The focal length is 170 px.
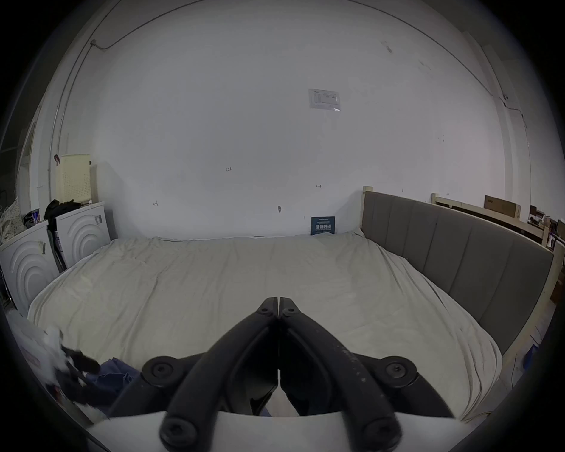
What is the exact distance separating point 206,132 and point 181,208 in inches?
22.97

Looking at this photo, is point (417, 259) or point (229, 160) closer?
point (417, 259)

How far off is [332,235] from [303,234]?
213mm

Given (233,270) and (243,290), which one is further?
(233,270)

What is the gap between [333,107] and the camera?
97.5 centimetres

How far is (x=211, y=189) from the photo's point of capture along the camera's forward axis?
43.00 inches

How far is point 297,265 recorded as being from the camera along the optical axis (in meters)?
0.719

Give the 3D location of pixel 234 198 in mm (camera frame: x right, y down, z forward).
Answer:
(-327, -190, 1118)

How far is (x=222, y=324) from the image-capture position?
40.1cm

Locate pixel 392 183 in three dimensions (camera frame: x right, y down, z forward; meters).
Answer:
(0.874, -0.336, 1.138)

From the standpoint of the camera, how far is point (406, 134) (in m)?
1.026

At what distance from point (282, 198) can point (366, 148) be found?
29.08 inches

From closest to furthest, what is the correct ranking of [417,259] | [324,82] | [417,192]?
[417,259], [324,82], [417,192]

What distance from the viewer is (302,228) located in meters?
1.199

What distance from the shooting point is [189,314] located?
418 millimetres

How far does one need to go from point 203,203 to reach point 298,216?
2.248 feet

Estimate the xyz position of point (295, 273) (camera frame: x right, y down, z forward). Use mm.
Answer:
(51, 193, 661)

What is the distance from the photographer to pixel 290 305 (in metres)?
0.096

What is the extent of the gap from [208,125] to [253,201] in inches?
25.19

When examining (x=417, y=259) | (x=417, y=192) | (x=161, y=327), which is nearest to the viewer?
(x=161, y=327)

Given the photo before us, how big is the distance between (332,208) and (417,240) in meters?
0.672

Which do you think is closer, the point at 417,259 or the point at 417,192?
the point at 417,259

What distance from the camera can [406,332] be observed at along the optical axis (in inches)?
12.39
